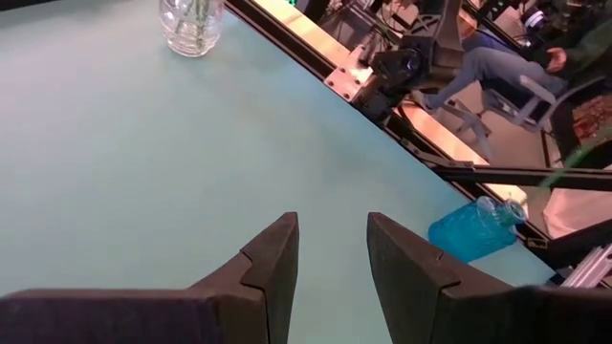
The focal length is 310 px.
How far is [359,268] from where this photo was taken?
0.336 metres

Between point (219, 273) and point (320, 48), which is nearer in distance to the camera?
point (219, 273)

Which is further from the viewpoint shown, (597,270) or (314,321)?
(597,270)

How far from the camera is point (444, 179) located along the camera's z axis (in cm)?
46.8

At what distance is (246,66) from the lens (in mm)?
429

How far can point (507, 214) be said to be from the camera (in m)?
0.352

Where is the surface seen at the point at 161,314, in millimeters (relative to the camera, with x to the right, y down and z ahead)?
(-17, 16, 35)

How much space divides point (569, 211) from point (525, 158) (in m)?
0.547

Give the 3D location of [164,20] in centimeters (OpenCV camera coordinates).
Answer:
(-16.9, -18.2, 36.3)

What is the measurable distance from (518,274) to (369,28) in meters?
2.238

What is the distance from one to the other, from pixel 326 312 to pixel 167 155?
8.59 inches

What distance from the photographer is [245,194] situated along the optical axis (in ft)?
1.060

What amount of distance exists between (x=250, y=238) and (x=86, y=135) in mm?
178

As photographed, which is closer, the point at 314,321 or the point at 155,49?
the point at 314,321

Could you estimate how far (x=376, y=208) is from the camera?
1.298ft

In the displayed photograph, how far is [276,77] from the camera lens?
44.4 centimetres

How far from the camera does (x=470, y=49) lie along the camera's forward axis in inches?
52.56
